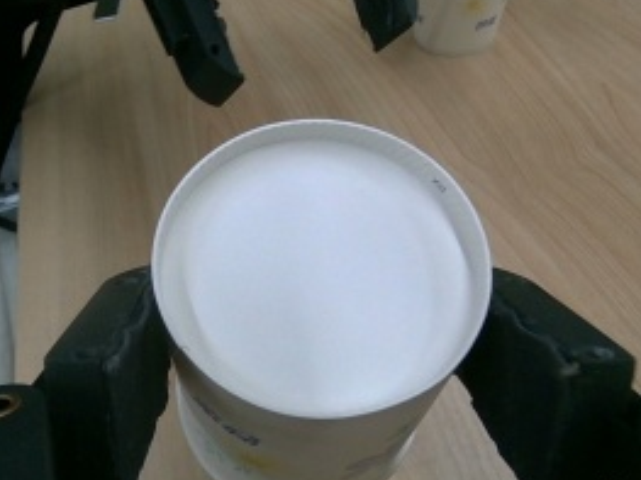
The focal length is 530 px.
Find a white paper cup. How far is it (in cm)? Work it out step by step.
Pixel: (322, 271)
Edge pixels: (161, 221), (438, 390)
Apparent size = √((438 − 161)² + (390 − 221)²) = 324 px
Real size ≈ 5.2 cm
Distance = focal length × real size / apparent size = 530 × 5.2 / 324 = 8.5 cm
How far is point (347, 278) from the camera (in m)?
0.087
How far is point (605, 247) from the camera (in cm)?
24.4
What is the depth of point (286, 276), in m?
0.088
